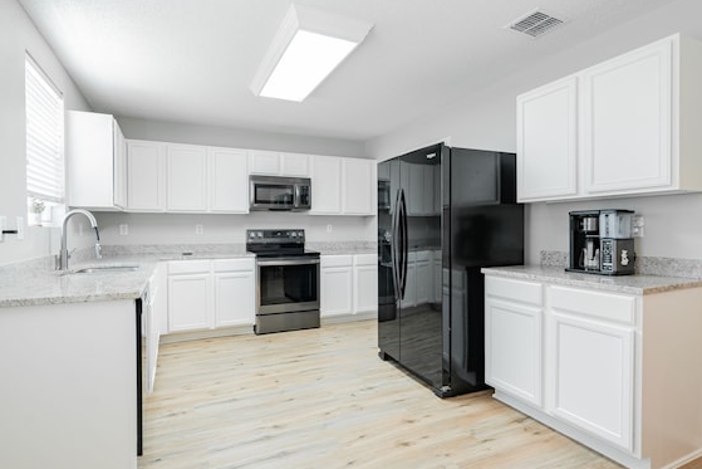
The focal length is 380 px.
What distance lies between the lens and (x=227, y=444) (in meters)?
2.11

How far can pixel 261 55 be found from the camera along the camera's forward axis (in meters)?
2.77

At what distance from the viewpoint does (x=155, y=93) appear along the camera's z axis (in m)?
3.49

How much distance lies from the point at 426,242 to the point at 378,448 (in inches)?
56.3

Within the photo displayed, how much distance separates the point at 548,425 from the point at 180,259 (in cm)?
353

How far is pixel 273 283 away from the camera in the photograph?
4.30 metres

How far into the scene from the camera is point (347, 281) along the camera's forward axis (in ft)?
15.6

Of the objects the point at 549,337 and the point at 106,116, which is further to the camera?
the point at 106,116

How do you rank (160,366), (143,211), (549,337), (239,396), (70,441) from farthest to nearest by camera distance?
(143,211) > (160,366) > (239,396) > (549,337) > (70,441)

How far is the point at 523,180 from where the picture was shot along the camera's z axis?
2.78 meters

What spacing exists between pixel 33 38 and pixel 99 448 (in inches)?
95.5

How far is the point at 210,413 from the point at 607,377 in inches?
91.8

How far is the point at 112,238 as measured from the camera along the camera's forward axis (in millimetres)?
4194

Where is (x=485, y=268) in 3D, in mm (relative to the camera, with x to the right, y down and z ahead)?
(970, 245, 2782)

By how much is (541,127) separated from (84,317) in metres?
2.88

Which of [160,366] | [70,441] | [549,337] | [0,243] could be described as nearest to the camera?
[70,441]

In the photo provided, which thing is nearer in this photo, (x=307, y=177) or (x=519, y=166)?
(x=519, y=166)

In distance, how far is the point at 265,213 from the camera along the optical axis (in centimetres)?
490

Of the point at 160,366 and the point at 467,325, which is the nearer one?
the point at 467,325

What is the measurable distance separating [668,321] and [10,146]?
3.57 metres

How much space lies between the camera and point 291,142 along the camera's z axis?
516cm

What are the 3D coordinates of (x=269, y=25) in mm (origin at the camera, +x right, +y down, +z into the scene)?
(-523, -1326, 2369)

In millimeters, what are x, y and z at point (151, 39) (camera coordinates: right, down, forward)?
(-1359, -1322, 2495)
